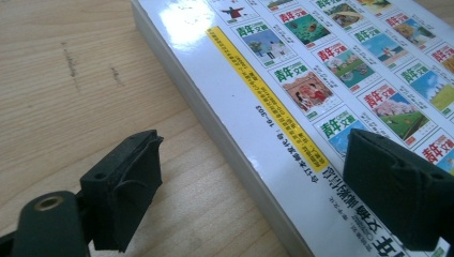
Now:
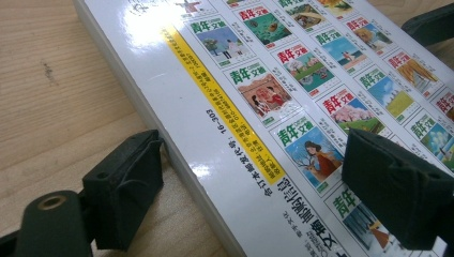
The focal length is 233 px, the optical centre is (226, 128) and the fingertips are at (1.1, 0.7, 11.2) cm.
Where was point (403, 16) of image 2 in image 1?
[447, 9]
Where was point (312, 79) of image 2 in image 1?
[352, 75]
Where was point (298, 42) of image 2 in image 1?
[337, 41]
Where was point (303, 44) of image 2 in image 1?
[342, 42]
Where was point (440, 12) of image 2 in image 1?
out of view
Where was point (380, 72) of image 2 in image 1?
[423, 66]
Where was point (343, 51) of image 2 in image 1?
[383, 48]
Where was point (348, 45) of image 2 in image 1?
[388, 41]
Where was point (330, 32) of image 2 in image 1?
[369, 29]
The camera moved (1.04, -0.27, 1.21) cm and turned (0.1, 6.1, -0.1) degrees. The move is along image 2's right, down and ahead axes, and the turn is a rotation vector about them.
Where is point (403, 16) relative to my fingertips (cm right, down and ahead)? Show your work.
Same point in image 1: (447, 9)
Lens distortion: small
Corrected for the turn = (447, 9) rotated by (-0.1, -6.1, 0.1) degrees = (404, 20)
Parallax in y = 20 − 16 = 4 px, too small to triangulate
Estimated depth ≈ 21.2 cm
Right of the camera ≈ 16.3 cm
Down from the camera ≈ -10.3 cm
Offset = (right, down, depth) − fingertips = (16.3, -10.3, 21.2) − (1.1, 0.7, 11.2) = (15.2, -11.0, 10.0) cm
Between the fingers? no
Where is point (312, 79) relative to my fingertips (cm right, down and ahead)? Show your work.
Same point in image 1: (352, 75)
Lens distortion: small
Corrected for the turn = (352, 75) rotated by (-0.1, -6.1, 0.1) degrees = (322, 78)
Parallax in x = 322 − 312 = 10 px
Pixels from centre = 322 − 226 = 96 px
Depth = (focal length × move right − pixels from centre × move ahead) / parallax = (233 × 1.04 − 96 × 1.21) / 10 = (242.32 − 116.16) / 10 = 126.16 / 10 = 12.6 cm
Right of the camera = (x − centre x) × depth / focal length = (312 − 226) × 12.6 / 233 = 4.7 cm
Down from the camera = (y − centre y) × depth / focal length = (79 − 128) × 12.6 / 233 = -2.6 cm
Offset = (right, down, depth) − fingertips = (4.7, -2.6, 12.6) − (1.1, 0.7, 11.2) = (3.6, -3.3, 1.4) cm
Between the fingers? no
